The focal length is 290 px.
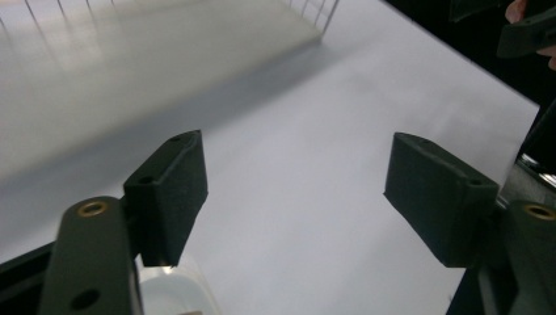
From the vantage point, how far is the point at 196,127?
0.884ft

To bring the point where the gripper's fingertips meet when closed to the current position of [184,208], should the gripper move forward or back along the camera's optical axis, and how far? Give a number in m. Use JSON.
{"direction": "back", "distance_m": 0.020}

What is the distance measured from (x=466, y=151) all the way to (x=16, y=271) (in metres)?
0.420

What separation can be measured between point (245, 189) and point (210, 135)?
0.064 m

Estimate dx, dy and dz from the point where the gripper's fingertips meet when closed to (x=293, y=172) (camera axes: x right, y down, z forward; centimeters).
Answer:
(0.9, 1.9, 16.4)

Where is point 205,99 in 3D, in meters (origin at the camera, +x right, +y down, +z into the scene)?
(-0.075, -0.060, 0.292)

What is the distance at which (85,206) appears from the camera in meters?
0.071

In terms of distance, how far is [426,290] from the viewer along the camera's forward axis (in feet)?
0.790

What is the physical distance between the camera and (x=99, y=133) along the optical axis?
230mm

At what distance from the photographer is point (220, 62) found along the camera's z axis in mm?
310

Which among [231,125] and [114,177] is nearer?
[114,177]

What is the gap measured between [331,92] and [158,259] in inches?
12.25

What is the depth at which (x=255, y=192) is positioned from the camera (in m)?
0.250

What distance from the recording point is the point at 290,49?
362mm

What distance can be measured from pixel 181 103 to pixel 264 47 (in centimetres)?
12.8

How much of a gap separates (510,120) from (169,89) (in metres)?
0.479

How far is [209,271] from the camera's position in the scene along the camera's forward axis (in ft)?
0.671

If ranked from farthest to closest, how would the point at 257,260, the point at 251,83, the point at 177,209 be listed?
the point at 251,83 → the point at 257,260 → the point at 177,209

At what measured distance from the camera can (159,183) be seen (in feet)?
0.236

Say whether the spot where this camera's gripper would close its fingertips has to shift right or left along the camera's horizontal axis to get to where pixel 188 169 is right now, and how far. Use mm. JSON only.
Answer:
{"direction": "left", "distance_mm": 33}

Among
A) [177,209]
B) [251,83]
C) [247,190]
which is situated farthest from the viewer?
[251,83]

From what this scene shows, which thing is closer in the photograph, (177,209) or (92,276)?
(92,276)

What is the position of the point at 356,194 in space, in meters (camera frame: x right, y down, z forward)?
(0.076, 0.036, 0.277)

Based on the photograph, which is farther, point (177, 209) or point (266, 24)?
point (266, 24)

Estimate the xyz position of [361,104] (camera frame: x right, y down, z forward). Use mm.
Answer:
(104, -67, 355)

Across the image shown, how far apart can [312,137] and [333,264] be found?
0.131 meters

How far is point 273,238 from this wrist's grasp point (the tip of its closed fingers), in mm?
142
